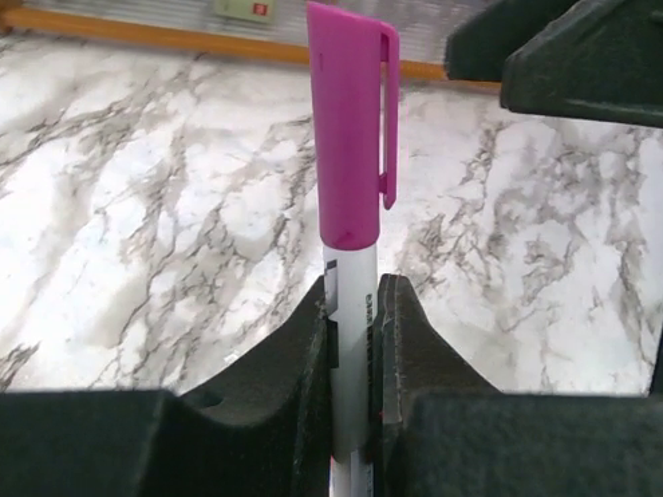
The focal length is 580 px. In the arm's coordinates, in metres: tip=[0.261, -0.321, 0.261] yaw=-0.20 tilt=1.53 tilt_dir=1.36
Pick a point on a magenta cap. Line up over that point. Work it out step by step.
Magenta cap: pixel (354, 42)
Where the gripper would land: (273, 495)
Gap right in the image ≈ -0.017 m, after correcting for the viewing angle (in raw pixels, the point is right of the landing spot)
Gap up in the image ≈ 0.000 m
Image right, in the arm's axes = (cos(yaw), sin(yaw)) = (cos(-0.20), sin(-0.20)) = (0.980, -0.199)
Image up, in the arm's axes = (-sin(yaw), cos(yaw)) = (0.199, 0.980)
Move = gap right × image right + gap up × image up = -0.017 × (0.980, -0.199) + 0.000 × (0.199, 0.980) = (-0.017, 0.003) m
New position = tip + move = (0.261, -0.321) + (-0.017, 0.003) = (0.244, -0.318) m
Length of the move = √((-0.017)² + 0.003²) = 0.017 m
Lined up before moving (within 0.02 m)? 0.017 < 0.02, so yes
